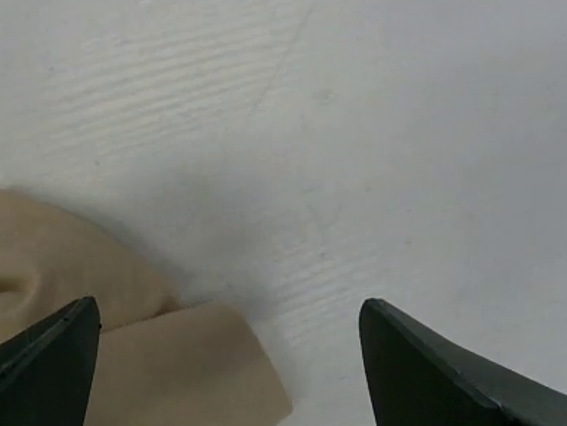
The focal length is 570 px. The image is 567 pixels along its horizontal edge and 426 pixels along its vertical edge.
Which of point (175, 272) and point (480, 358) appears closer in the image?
point (480, 358)

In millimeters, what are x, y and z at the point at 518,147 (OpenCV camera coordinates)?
(94, -26, 239)

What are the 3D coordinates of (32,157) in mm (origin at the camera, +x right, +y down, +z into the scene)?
(-90, -20, 200)

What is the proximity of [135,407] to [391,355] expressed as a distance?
0.407 feet

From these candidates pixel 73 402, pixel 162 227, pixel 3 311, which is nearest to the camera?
pixel 73 402

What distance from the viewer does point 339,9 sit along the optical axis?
0.218m

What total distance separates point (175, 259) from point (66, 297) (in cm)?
4.3

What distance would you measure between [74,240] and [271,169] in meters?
0.077

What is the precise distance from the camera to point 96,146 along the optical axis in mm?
204

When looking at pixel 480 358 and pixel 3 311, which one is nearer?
pixel 480 358

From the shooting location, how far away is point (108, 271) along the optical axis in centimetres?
19.8

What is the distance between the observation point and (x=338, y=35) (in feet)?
0.717

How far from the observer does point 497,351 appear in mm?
247

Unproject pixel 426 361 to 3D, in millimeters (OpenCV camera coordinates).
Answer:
(25, 27, 103)

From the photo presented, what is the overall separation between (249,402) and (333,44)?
14.2 cm

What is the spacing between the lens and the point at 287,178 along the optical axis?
0.722 ft

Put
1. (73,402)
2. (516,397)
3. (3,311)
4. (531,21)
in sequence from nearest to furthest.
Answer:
(516,397) → (73,402) → (3,311) → (531,21)

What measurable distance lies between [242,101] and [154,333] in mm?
92

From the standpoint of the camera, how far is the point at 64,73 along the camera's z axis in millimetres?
199

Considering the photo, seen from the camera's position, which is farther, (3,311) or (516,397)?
(3,311)

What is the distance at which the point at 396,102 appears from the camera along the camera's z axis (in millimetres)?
226

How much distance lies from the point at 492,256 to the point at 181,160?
13.3 centimetres

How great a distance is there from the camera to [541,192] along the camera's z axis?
243mm
